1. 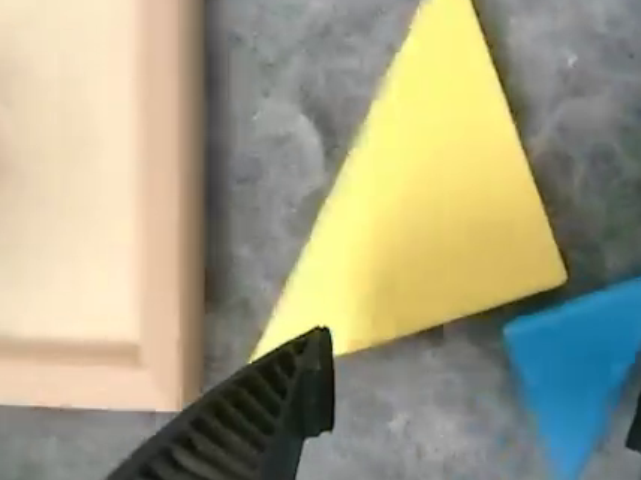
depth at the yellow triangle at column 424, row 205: 0.14 m
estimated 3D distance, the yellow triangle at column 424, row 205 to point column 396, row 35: 0.04 m
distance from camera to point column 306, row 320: 0.15 m
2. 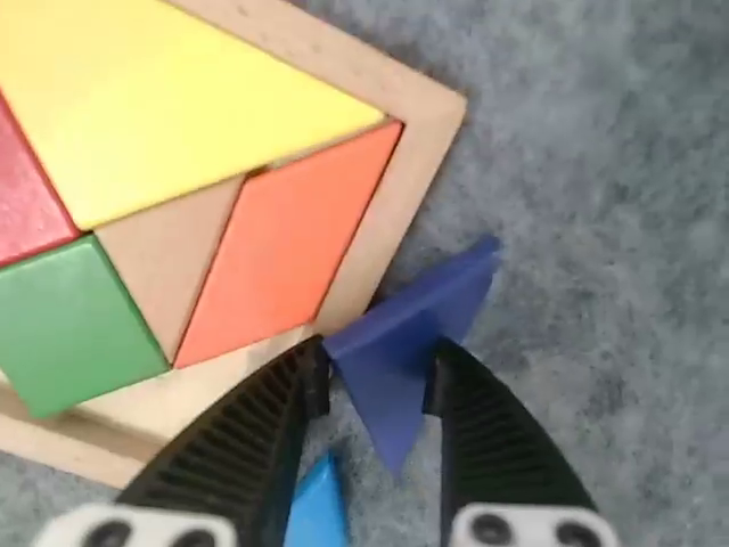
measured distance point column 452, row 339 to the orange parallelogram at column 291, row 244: 0.05 m
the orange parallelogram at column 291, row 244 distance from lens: 0.11 m
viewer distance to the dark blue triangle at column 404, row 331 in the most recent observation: 0.11 m
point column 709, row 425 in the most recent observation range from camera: 0.14 m
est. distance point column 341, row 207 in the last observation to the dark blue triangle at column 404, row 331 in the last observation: 0.03 m
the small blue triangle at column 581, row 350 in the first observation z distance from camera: 0.13 m
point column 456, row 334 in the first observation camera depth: 0.14 m
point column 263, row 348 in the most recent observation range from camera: 0.13 m
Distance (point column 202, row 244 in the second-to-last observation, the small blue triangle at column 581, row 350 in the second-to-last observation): 0.09 m
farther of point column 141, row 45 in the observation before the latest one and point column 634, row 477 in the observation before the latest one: point column 141, row 45 in the observation before the latest one
